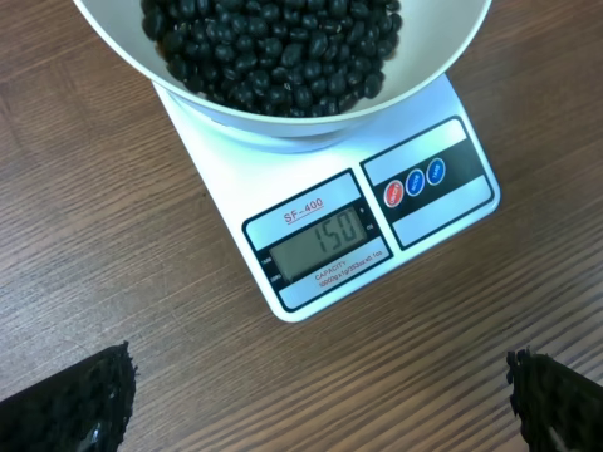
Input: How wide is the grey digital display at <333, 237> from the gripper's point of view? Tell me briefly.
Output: 0.019 m
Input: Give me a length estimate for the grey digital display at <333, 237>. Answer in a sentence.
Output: That's around 0.052 m.
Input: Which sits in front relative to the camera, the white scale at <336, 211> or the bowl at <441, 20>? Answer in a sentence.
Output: The bowl sits closer.
